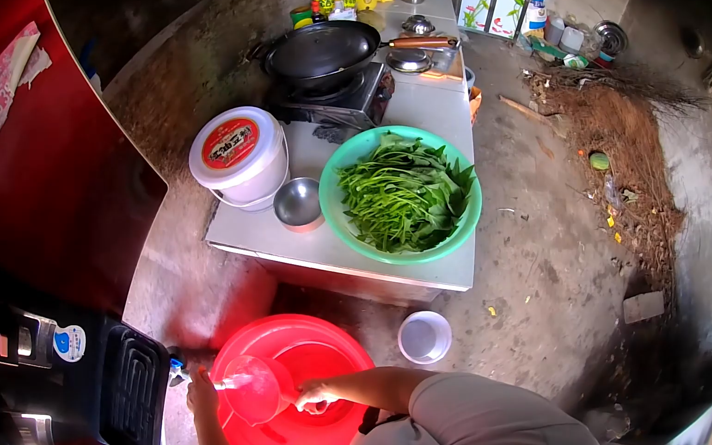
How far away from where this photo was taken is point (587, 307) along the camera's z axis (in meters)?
1.22

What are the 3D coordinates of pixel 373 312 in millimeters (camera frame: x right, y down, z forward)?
(88, 445, 1358)

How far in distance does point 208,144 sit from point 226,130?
2.14 inches

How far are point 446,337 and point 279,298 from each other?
2.722 ft

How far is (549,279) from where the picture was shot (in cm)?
130.3

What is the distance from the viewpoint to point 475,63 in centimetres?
222.5

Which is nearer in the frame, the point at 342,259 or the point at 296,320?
the point at 342,259

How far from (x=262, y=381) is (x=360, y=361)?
11.90 inches

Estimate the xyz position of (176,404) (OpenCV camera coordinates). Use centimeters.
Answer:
(-54.0, 54.0, 58.9)

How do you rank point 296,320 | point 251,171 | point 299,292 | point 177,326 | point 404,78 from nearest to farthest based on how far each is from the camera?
point 251,171 < point 177,326 < point 296,320 < point 404,78 < point 299,292

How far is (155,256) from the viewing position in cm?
54.6

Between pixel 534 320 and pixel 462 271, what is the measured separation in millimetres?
995

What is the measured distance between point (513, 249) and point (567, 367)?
2.556 feet

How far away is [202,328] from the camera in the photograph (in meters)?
0.76

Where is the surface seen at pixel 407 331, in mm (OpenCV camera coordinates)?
(273, 574, 1406)

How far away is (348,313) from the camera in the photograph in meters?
1.34

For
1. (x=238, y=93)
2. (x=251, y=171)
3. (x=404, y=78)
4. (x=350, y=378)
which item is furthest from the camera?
(x=404, y=78)

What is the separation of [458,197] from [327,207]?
31.7 cm

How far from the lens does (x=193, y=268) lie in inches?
27.59

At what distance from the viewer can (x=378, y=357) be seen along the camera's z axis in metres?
1.24

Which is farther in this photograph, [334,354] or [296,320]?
[334,354]

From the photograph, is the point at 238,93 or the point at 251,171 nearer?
the point at 251,171

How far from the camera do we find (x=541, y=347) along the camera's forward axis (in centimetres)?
116.4
